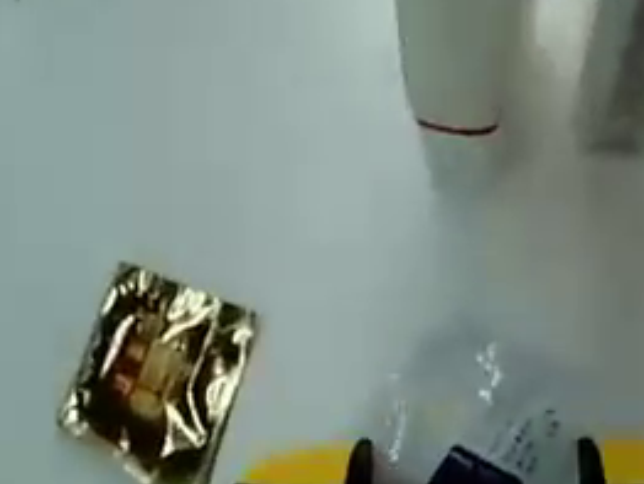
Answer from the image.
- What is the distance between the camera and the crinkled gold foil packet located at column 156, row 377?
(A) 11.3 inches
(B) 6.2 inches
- B
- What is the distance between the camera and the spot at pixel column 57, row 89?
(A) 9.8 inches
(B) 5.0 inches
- A
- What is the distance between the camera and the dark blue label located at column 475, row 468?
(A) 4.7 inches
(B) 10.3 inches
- A
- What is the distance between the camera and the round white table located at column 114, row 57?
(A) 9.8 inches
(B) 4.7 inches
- A
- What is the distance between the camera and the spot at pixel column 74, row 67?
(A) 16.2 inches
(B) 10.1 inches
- B
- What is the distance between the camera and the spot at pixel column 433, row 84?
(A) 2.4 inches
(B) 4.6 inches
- B
